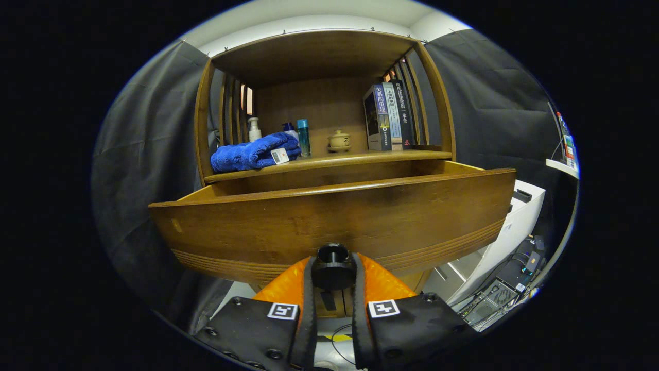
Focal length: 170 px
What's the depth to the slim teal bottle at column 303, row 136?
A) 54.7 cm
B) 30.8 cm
A)
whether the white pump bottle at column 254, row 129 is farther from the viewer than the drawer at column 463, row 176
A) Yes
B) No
A)
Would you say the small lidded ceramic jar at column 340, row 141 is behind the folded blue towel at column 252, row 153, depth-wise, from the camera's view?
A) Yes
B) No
A)
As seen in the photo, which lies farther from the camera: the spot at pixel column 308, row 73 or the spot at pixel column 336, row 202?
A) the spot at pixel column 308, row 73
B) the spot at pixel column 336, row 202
A)
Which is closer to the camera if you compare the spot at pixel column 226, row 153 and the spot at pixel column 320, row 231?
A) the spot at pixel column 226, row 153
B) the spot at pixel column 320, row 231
B)
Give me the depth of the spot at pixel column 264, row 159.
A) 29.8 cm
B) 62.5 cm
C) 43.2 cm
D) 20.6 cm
A)
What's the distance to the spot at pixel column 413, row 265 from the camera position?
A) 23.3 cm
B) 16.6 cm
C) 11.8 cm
B)
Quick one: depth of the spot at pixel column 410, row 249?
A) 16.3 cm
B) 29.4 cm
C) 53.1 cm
A)
